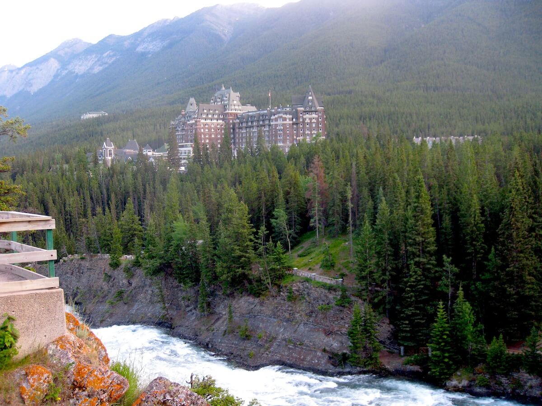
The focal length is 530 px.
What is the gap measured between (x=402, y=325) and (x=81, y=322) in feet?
130

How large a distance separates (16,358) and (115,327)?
58.8m

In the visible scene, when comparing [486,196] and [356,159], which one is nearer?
[486,196]

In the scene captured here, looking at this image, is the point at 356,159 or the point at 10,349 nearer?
the point at 10,349

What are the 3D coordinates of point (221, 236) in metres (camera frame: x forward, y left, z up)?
(66.56, 6.20, -4.16)

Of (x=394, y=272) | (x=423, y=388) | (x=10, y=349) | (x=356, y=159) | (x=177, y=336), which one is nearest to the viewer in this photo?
(x=10, y=349)

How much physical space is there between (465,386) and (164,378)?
36.2 m

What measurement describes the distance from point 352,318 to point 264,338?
9187 mm

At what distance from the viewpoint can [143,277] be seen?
7475 cm

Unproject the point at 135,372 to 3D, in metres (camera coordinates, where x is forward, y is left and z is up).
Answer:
(12.27, 3.14, -3.93)

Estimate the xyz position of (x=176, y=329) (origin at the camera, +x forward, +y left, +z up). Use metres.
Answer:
(63.50, 11.32, -15.10)

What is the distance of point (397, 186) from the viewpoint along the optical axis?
60.2 meters

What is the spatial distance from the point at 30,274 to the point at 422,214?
146 ft

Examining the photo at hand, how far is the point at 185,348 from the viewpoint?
183 ft

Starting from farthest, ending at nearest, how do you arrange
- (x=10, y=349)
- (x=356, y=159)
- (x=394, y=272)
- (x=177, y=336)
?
(x=356, y=159) → (x=177, y=336) → (x=394, y=272) → (x=10, y=349)

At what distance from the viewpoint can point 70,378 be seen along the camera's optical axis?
1023cm

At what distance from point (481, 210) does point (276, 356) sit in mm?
25169

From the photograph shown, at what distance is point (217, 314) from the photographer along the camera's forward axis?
61.9 meters

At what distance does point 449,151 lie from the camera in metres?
71.6

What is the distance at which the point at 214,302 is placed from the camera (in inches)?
2518

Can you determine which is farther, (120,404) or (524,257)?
(524,257)

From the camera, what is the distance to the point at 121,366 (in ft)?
40.1

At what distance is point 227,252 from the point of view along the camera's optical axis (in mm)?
64188
